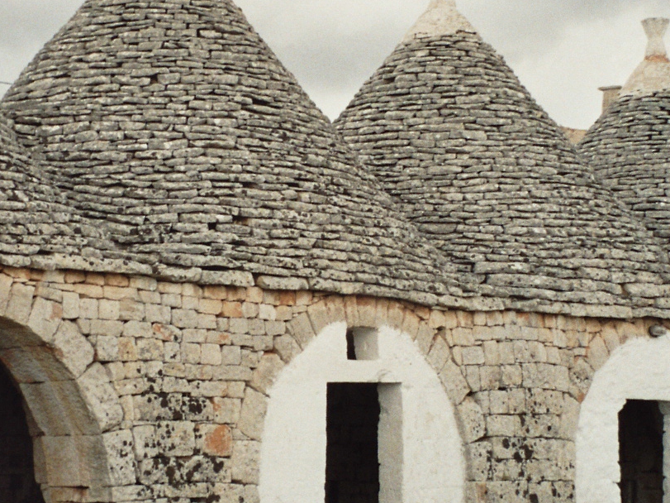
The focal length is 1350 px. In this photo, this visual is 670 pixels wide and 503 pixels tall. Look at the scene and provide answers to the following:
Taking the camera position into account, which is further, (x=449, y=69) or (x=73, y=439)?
(x=449, y=69)

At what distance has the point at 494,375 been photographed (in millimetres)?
11421

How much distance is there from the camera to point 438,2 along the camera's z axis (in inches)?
567

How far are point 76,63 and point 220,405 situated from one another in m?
3.73

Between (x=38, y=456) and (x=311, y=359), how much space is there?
7.18 ft

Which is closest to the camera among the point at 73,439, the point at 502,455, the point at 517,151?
the point at 73,439

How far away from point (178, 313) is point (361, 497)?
4826 mm

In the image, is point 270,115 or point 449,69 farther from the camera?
point 449,69

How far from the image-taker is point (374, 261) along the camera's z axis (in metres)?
10.9

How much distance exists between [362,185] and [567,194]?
7.75 feet

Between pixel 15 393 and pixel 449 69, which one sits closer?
pixel 15 393

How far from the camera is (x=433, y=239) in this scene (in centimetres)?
1243

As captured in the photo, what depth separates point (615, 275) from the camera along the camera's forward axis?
12.5m

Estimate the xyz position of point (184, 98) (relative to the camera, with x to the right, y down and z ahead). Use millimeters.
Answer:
(-1258, -1273, 11229)

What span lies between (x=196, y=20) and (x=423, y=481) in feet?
14.6

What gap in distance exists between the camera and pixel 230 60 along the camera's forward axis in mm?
11686

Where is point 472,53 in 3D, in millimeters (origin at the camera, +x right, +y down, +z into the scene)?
(1411, -2040, 14118)

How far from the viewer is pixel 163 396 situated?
9446 millimetres

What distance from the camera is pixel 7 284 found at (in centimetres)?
877

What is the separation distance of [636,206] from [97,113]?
6.23 m

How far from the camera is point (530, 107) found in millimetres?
13955

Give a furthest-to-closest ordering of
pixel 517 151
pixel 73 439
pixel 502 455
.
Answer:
pixel 517 151 > pixel 502 455 > pixel 73 439

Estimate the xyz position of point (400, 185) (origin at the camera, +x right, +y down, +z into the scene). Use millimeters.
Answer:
(620, -632, 13120)
